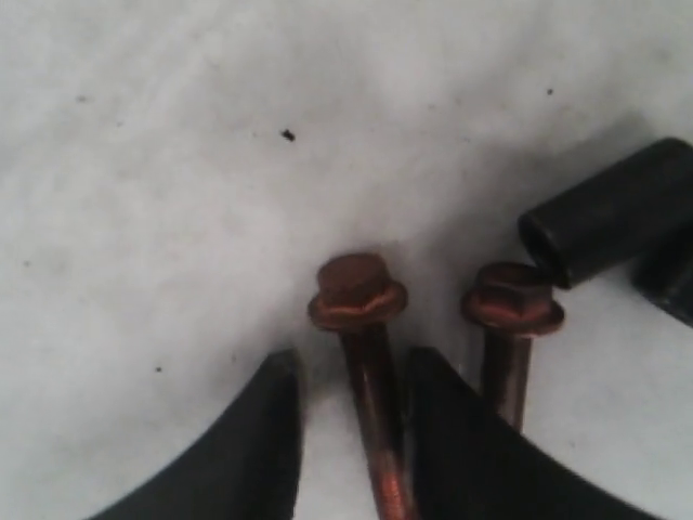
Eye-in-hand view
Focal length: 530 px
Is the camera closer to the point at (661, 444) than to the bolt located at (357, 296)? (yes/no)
No.

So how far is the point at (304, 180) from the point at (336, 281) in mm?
21mm.

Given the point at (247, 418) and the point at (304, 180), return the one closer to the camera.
The point at (247, 418).

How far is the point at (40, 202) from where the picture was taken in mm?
102mm.

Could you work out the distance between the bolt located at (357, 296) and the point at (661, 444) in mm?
94mm.

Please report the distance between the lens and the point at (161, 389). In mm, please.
114mm.

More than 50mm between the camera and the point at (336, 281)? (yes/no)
Yes.

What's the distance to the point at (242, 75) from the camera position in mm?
101mm.

